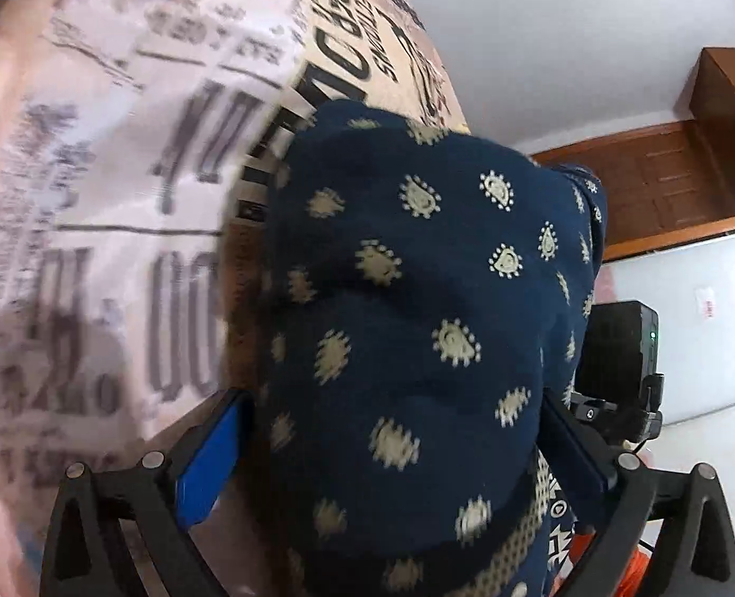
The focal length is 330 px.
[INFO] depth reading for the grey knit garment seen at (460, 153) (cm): not in this picture
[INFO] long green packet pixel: not in this picture
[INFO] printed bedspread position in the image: (125, 223)
